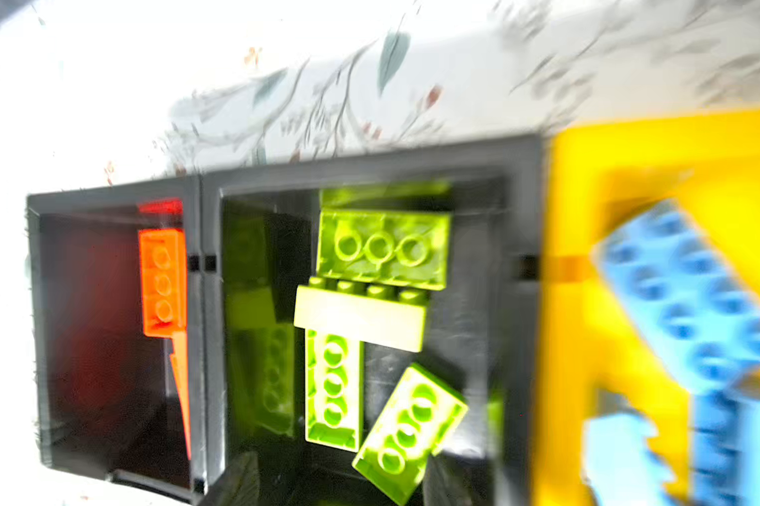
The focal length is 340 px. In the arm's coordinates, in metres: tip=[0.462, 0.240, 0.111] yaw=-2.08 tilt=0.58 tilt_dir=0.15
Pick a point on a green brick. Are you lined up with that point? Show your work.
Green brick: pixel (424, 411)
Where the gripper would land: (406, 387)
Error right in the image: about 0.009 m
Error up in the image: about -0.011 m
Image right, in the arm's axes = (cos(yaw), sin(yaw)) = (cos(-2.08), sin(-2.08)) = (-0.487, -0.873)
Image up, in the arm's axes = (-sin(yaw), cos(yaw)) = (0.873, -0.487)
Move = error right * image right + error up * image up = 0.009 * (-0.487, -0.873) + (-0.011) * (0.873, -0.487) = (-0.014, -0.002) m
Target = tip + move = (0.462, 0.240) + (-0.014, -0.002) = (0.448, 0.238) m
Distance to move = sqrt((-0.014)^2 + (-0.002)^2) = 0.014 m
Lined up (within 0.02 m)? 0.014 < 0.02, so yes
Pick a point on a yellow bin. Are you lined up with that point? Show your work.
Yellow bin: pixel (716, 152)
Where the gripper would land: (406, 387)
Error right in the image: about 0.086 m
Error up in the image: about 0.079 m
Image right, in the arm's axes = (cos(yaw), sin(yaw)) = (cos(-2.08), sin(-2.08)) = (-0.487, -0.873)
Image up, in the arm's axes = (-sin(yaw), cos(yaw)) = (0.873, -0.487)
Move = error right * image right + error up * image up = 0.086 * (-0.487, -0.873) + 0.079 * (0.873, -0.487) = (0.027, -0.114) m
Target = tip + move = (0.462, 0.240) + (0.027, -0.114) = (0.489, 0.126) m
Distance to move = sqrt(0.027^2 + (-0.114)^2) = 0.117 m
Lined up (within 0.02 m)? 0.117 >= 0.02, so no
